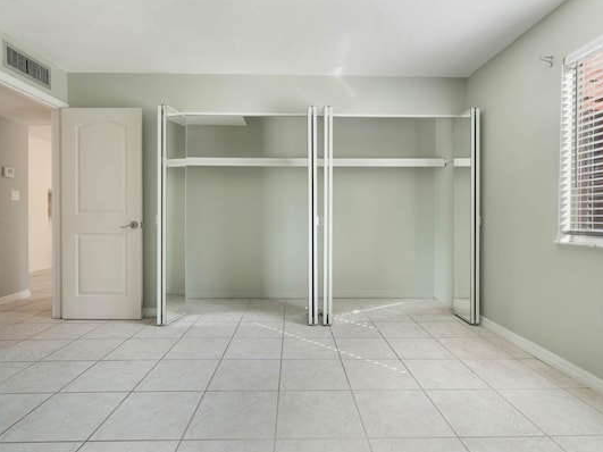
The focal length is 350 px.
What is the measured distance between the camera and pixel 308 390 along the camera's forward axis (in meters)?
2.10

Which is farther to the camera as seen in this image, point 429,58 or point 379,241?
point 379,241

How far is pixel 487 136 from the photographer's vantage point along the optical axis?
10.6 ft

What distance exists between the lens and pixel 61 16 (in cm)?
267

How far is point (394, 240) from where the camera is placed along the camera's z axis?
4353 millimetres

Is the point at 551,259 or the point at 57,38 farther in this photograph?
the point at 57,38

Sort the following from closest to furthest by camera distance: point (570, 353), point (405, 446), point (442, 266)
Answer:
point (405, 446)
point (570, 353)
point (442, 266)

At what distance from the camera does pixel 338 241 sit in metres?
4.37

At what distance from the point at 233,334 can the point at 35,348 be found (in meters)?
1.55

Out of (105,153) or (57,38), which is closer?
(57,38)

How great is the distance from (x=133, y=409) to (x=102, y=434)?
214mm

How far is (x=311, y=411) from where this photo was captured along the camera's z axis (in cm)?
187

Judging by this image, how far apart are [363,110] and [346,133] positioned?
0.48 m

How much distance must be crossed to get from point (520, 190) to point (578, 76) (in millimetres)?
881

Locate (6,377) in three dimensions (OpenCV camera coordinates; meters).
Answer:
(-1.92, 0.99, 2.30)

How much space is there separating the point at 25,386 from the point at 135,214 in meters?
1.82

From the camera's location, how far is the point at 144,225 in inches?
148

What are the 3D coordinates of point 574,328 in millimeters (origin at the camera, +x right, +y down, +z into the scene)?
(1813, 683, 2297)

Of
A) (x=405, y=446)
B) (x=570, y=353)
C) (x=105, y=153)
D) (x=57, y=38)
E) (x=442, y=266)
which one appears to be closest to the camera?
(x=405, y=446)

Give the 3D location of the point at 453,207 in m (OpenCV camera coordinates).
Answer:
(1.67, -0.21, 3.79)

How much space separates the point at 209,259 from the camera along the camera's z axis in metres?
4.37

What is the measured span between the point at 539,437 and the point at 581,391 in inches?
28.6

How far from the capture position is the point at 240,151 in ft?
14.1
